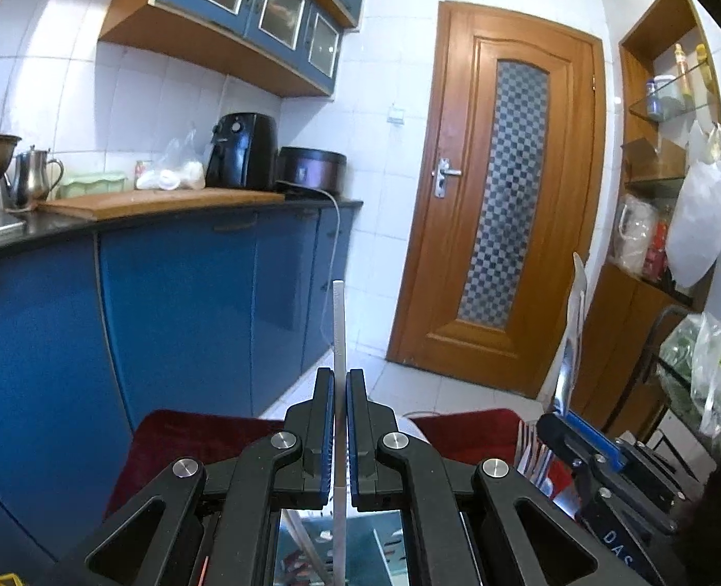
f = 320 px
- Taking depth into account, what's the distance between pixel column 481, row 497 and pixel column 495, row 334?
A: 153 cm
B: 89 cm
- A
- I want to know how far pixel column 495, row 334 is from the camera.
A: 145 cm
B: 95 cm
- A
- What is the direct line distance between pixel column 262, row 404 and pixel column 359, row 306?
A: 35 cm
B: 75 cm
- B
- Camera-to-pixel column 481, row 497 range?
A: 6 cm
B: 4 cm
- A
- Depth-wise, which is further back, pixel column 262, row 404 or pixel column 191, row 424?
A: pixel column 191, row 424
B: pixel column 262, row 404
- B
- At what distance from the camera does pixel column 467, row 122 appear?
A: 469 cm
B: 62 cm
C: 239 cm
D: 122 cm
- D
